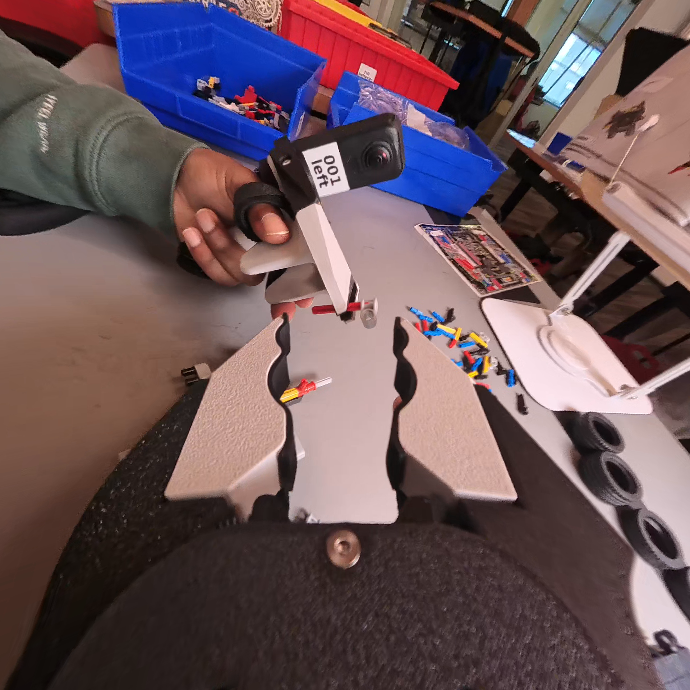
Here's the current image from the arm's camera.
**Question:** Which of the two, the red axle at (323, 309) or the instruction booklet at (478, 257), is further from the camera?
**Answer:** instruction booklet

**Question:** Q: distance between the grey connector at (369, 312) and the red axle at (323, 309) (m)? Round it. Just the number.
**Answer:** 0.03

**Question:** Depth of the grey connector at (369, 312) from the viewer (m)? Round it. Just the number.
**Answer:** 0.15

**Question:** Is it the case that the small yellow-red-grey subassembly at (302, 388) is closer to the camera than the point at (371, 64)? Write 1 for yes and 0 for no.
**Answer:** 1

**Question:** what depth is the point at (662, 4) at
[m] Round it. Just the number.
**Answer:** 3.15

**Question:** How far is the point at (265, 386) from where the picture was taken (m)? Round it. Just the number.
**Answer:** 0.09

